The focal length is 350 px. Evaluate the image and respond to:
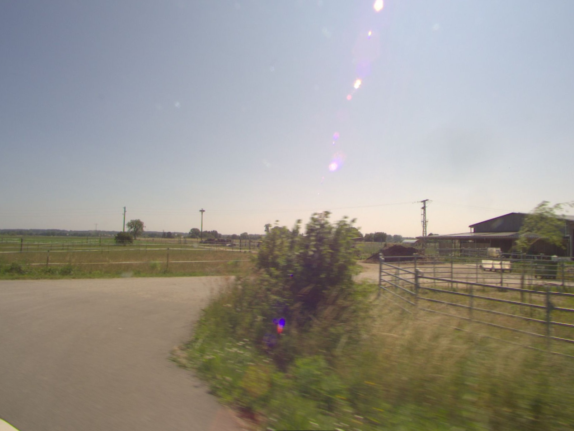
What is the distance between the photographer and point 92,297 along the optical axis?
8658mm

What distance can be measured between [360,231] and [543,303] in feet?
43.6

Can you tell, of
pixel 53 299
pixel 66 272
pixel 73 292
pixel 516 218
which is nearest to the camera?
pixel 53 299

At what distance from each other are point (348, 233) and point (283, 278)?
4.96ft

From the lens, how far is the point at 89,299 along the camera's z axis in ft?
27.7

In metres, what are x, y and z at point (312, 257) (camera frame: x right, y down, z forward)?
(0.43, 0.68, 5.88)

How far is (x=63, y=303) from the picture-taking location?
7.86 meters

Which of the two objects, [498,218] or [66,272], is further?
[498,218]

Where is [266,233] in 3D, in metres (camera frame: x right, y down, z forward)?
(-0.48, 0.43, 8.46)

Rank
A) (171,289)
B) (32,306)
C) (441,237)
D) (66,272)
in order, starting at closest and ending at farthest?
(32,306)
(171,289)
(66,272)
(441,237)

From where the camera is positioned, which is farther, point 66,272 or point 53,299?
point 66,272

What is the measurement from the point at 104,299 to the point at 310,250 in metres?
5.69

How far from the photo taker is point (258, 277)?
6.84m

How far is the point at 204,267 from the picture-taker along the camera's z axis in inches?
970

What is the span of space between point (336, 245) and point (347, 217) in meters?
0.51

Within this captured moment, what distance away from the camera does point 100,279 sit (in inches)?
515

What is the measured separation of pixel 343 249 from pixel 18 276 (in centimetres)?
1229

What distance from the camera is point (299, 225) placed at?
598cm

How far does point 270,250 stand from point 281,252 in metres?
0.30

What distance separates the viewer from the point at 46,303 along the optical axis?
7.67 m

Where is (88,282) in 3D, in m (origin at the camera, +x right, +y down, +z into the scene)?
(-6.50, 2.13, 11.90)

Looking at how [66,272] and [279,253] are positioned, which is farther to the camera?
[66,272]

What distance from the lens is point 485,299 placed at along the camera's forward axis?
15.5 metres
